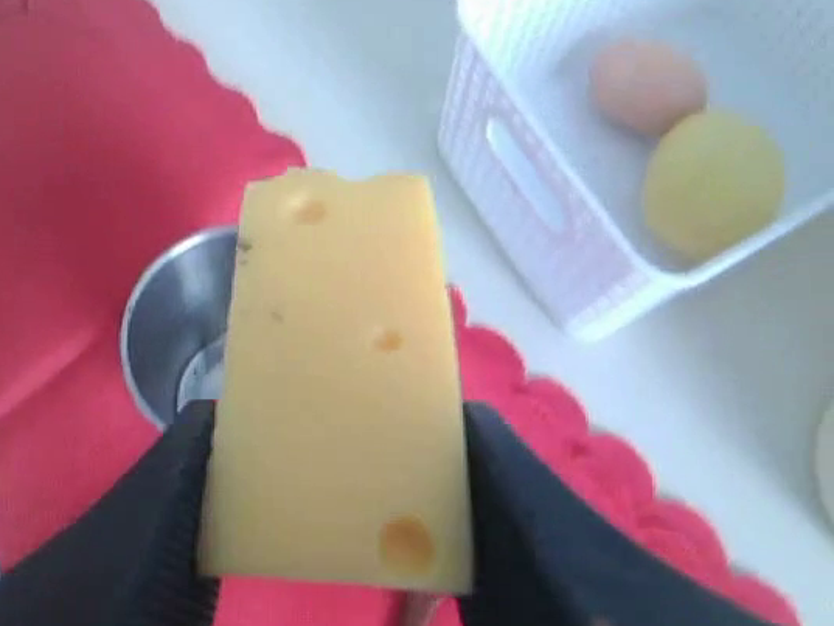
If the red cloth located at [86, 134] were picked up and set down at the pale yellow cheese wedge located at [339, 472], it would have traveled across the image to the right.
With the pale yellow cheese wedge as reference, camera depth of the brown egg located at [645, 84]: farther.
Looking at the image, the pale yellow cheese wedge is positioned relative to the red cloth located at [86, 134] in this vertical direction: down.
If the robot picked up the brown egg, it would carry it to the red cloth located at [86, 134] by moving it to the left in the frame.
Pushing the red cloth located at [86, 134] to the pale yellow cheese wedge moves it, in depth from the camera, closer
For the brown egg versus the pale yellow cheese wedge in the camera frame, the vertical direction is up.
